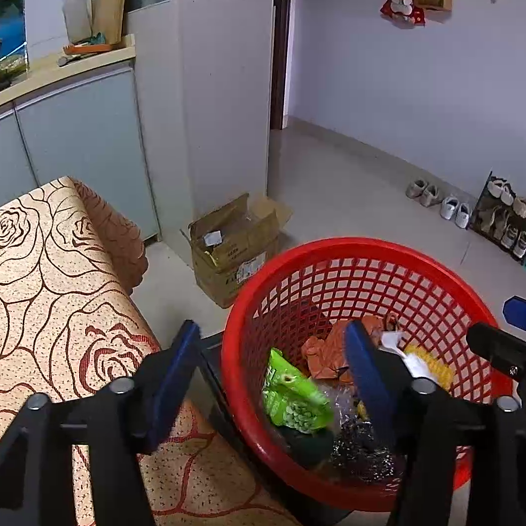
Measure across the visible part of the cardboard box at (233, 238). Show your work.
True size ~ 37.7 cm
Opposite edges: (196, 280), (269, 198)
Size in the image = sqrt((269 - 196)**2 + (280 - 198)**2) = 110 px
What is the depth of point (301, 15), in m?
1.64
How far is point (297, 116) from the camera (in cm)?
217.3
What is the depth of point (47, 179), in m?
0.72
